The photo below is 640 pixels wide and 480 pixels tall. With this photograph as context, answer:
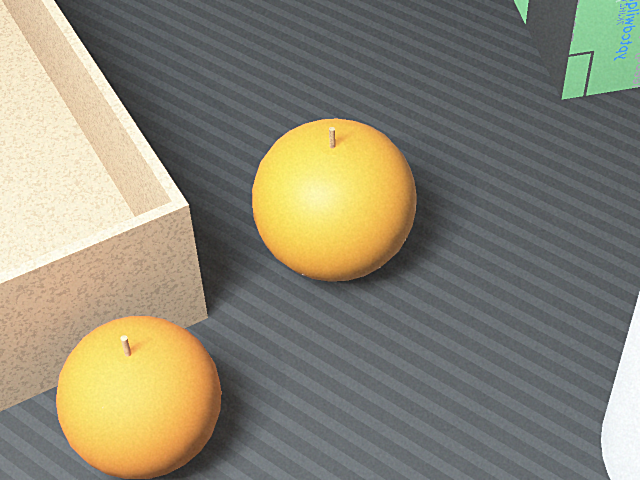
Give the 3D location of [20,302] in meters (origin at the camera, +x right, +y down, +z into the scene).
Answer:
(-0.116, 0.024, 0.465)

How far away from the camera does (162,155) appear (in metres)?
0.599

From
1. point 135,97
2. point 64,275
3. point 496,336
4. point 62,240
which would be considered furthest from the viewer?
point 135,97

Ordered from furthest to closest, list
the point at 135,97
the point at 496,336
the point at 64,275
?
the point at 135,97 → the point at 496,336 → the point at 64,275

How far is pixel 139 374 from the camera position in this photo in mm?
445

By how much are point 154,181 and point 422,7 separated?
239 millimetres

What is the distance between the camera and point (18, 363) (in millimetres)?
489

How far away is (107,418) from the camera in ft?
1.449

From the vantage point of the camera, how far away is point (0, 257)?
0.555 meters

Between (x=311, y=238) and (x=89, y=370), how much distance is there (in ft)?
0.359

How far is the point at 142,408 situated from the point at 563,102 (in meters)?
0.289

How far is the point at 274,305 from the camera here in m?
0.536

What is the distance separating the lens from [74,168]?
0.591 metres

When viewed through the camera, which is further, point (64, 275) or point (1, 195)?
point (1, 195)

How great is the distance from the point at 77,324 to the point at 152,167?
0.071m

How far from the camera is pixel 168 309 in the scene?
1.688 feet

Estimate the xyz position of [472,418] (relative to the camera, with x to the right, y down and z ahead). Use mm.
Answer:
(63, 74, 495)

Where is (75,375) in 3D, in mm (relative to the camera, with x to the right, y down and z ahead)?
(-92, 51, 451)

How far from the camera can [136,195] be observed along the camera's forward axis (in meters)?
0.543

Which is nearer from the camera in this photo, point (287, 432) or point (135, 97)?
point (287, 432)

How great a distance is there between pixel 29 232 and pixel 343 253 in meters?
0.159

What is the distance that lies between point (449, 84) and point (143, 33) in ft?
0.561
